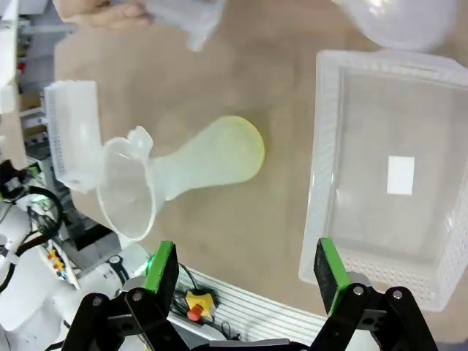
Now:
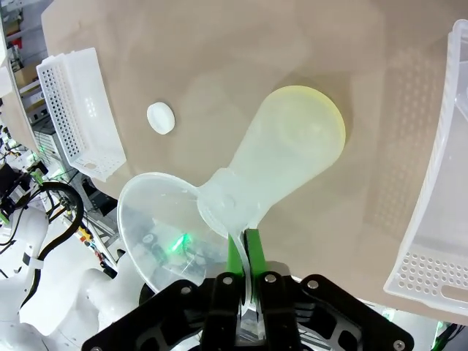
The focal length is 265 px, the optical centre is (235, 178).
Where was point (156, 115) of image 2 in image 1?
[134, 141]
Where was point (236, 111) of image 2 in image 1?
[192, 139]
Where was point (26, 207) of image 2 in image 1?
[15, 203]
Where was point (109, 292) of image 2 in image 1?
[73, 300]
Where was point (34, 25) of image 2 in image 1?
[40, 55]
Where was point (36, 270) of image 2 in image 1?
[11, 265]
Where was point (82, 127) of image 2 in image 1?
[73, 149]
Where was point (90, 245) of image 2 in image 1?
[61, 275]
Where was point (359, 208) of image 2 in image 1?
[282, 217]
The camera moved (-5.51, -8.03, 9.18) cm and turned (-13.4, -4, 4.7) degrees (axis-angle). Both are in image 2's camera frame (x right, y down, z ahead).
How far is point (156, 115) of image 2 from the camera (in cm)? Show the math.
Same point in image 1: (134, 141)
Lens distortion: too large to triangulate
Estimated depth ≈ 42.1 cm
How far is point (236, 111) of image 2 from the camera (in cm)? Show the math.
Same point in image 1: (192, 139)
Lens distortion: small
With the camera's turn undone = (192, 139) rotated by (13.4, 4, -4.7) degrees = (203, 76)
Parallax in y = 76 - 111 = -35 px
Pixels from centre = 76 - 178 = -102 px
Depth = (focal length · move down - pixels from centre · move ahead) / parallax = (265 · (-8.03) - (-102) · 9.18) / (-35) = (-2127.95 - (-936.36)) / (-35) = -1191.59 / (-35) = 34.0 cm
